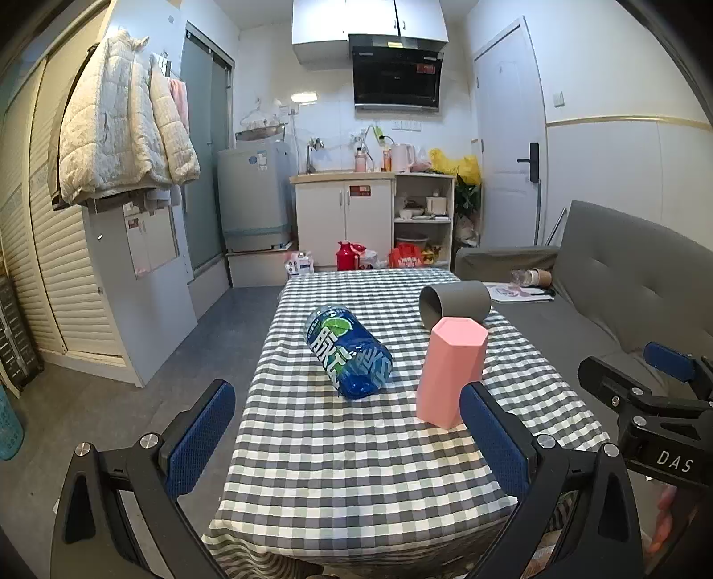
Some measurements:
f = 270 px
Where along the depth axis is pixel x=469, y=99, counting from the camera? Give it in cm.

179.2 centimeters

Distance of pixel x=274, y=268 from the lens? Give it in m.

1.985 meters

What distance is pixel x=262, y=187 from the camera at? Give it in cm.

173.7 centimeters

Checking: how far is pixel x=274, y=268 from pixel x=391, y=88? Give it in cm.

178.1 centimeters

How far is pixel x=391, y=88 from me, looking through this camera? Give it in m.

1.713 meters

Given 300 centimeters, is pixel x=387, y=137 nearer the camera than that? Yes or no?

Yes

